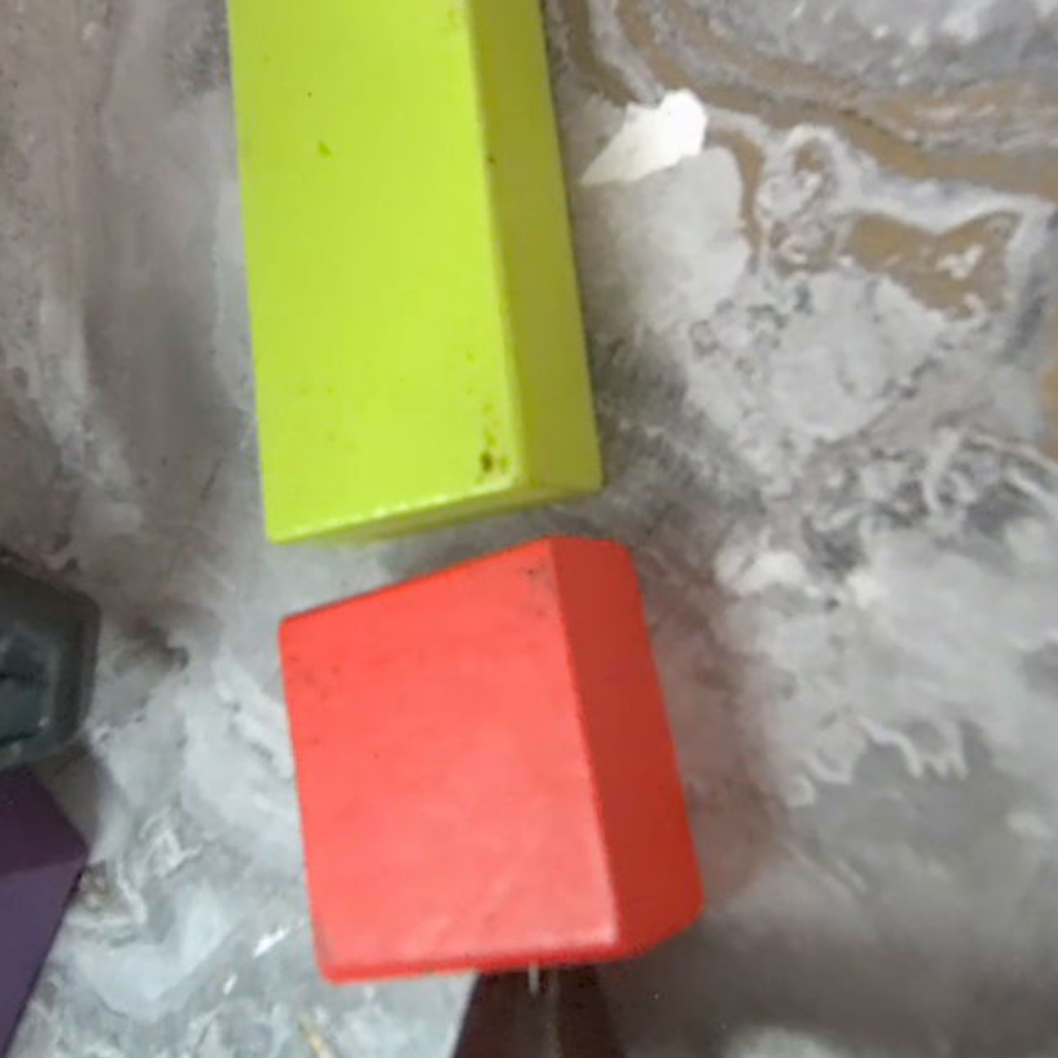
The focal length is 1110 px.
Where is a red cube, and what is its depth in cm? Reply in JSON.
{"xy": [490, 775], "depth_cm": 8.7}
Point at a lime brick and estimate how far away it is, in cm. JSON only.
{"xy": [424, 391], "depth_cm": 9.6}
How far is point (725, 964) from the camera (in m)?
0.09
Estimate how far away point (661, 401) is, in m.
0.10
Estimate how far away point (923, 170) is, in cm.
9.1
